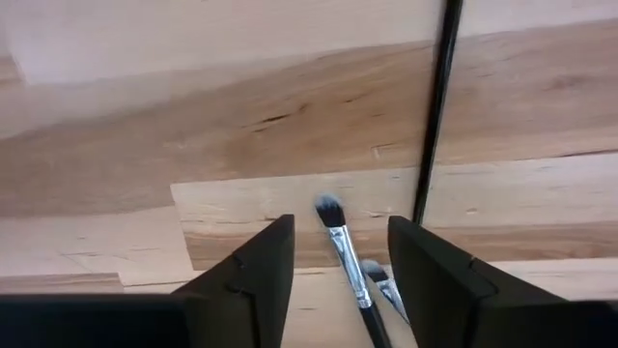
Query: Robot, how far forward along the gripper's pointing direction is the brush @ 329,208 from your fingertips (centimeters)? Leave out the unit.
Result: 1.7
